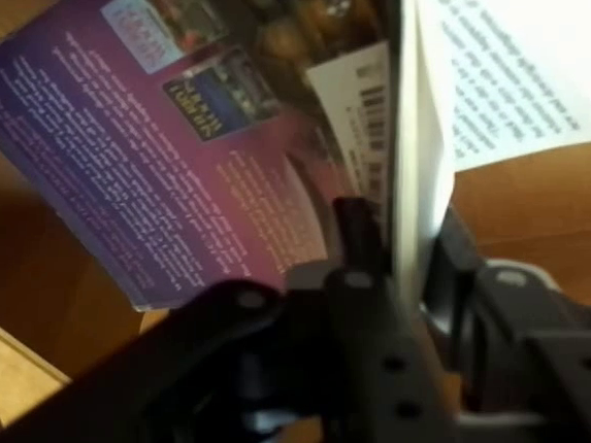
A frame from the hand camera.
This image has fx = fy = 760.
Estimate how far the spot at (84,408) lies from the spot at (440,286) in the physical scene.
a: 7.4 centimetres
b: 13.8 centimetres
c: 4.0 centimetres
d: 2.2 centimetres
a
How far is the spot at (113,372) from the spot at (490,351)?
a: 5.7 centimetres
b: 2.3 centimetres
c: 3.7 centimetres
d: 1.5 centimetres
a
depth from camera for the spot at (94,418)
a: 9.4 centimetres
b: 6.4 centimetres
a
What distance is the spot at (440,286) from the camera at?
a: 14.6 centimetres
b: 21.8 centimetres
a
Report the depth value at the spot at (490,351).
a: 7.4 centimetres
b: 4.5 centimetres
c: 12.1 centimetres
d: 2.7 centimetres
c
